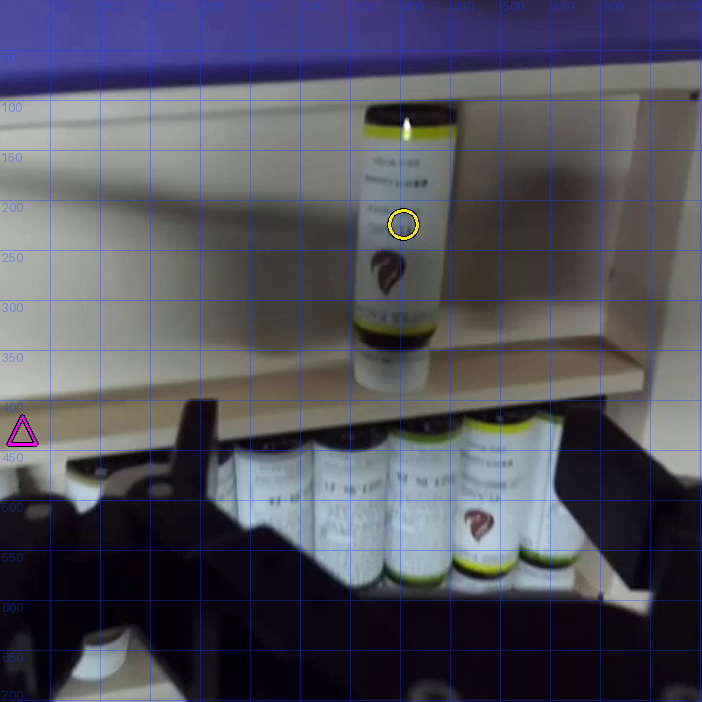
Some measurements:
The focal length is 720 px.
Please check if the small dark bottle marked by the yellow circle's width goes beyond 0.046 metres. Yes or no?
no
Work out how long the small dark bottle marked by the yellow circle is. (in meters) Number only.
0.080
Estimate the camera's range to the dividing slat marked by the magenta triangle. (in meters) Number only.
0.206
